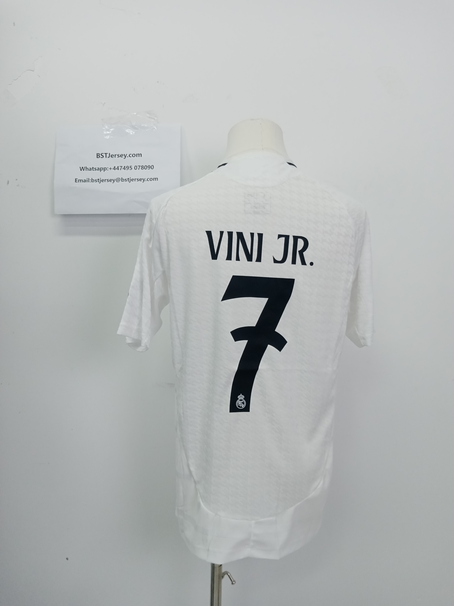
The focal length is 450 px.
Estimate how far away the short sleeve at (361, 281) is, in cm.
96.5
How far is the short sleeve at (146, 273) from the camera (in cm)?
91.8
